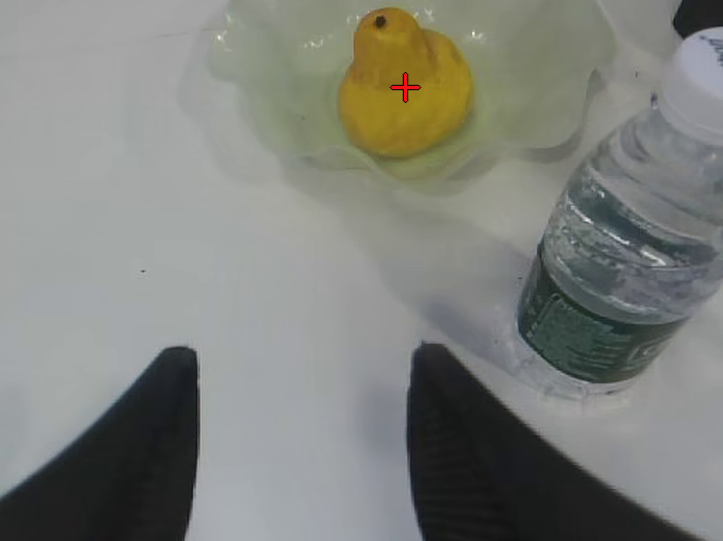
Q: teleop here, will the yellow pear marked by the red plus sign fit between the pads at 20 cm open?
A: Yep
